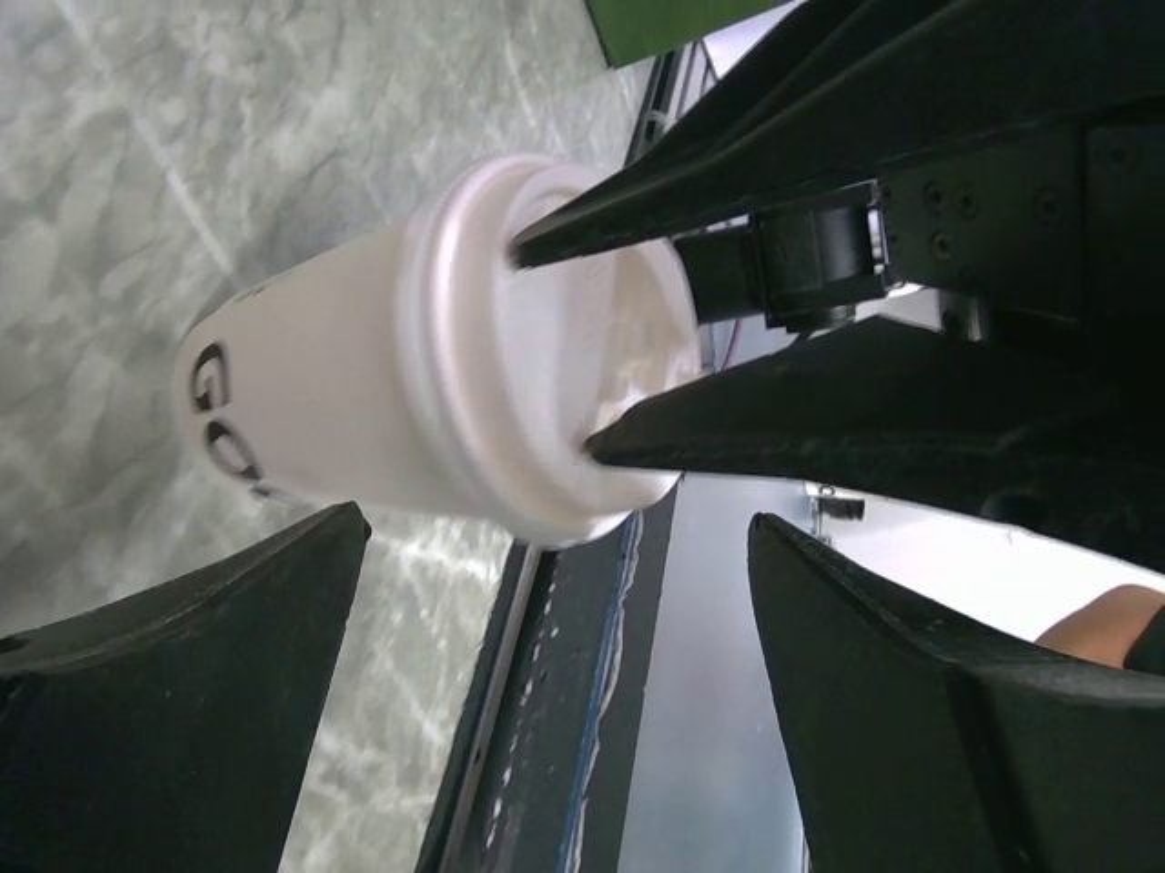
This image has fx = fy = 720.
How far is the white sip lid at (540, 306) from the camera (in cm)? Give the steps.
True size ≈ 8.0 cm
Edges: (506, 159), (594, 537)
Apparent size = √((594 - 506)² + (537 - 159)²) = 388 px
Distance from the camera = focal length × true size / apparent size = 720 × 8.0 / 388 = 14.8 cm
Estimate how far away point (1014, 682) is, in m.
0.06
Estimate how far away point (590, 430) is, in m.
0.15
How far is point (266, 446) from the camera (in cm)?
17.2
